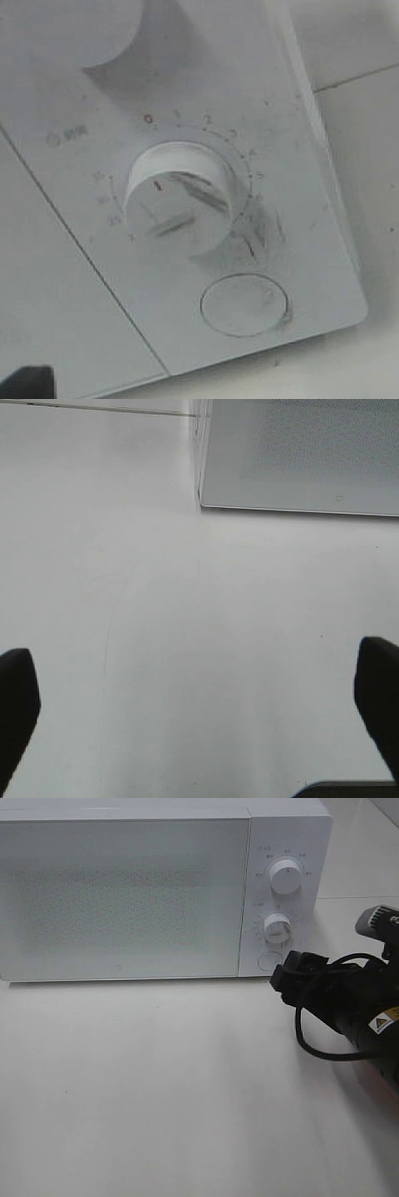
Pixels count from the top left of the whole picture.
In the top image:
Q: What gripper opening do I need for the round button @ (244, 303)? Reply in plain English.
A: In reality, the round button @ (244, 303) is 3.6 cm wide.
Q: How far from the camera would you say the round button @ (244, 303) is? Reply in plain English.
A: Looking through the camera, the round button @ (244, 303) is about 26.7 cm away.
